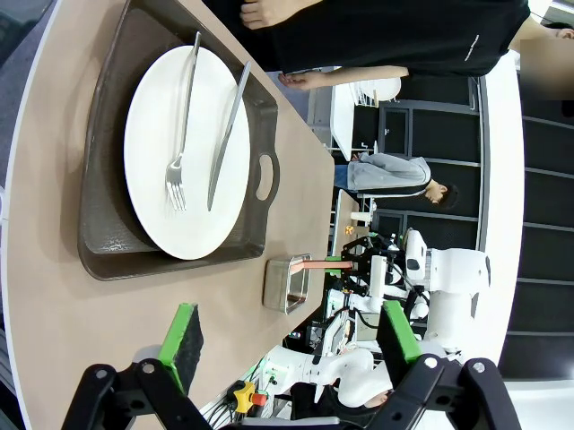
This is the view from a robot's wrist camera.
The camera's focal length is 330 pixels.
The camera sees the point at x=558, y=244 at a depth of 3.233 meters.
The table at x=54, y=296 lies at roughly 0.221 meters from the camera.
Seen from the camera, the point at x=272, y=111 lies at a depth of 0.572 meters.
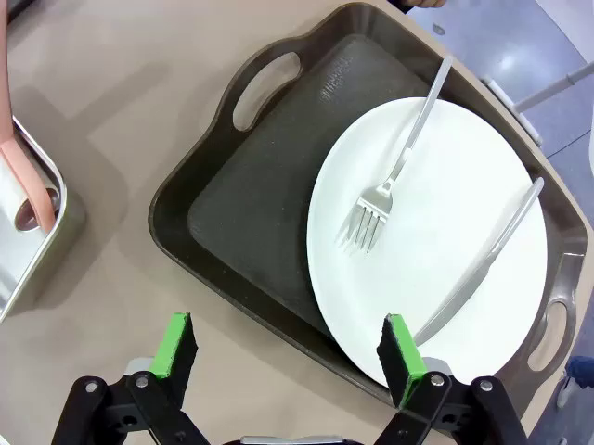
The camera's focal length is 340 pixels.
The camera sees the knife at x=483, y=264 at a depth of 0.273 meters.
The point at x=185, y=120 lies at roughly 0.245 meters from the camera.
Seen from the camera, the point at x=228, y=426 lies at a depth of 0.223 meters.
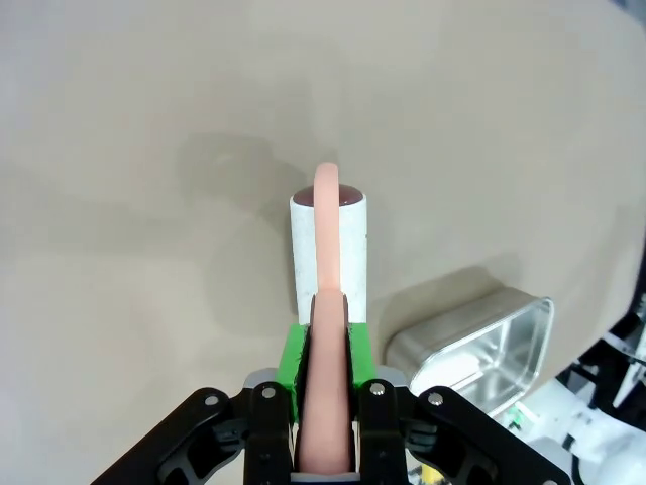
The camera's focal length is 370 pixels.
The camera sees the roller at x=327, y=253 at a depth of 0.173 meters.
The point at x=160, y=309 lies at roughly 0.223 meters from the camera.
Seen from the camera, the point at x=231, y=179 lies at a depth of 0.219 meters.
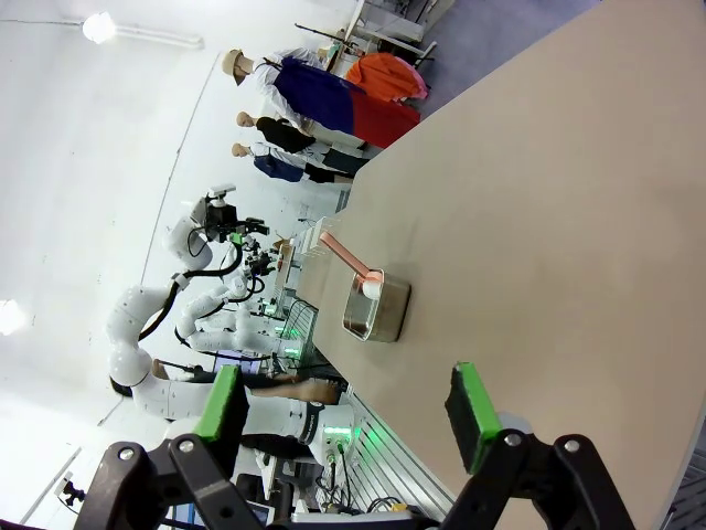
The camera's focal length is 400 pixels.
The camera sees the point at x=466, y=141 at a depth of 0.614 meters.
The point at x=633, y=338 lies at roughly 0.256 meters from the camera.
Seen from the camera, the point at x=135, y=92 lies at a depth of 3.780 meters.
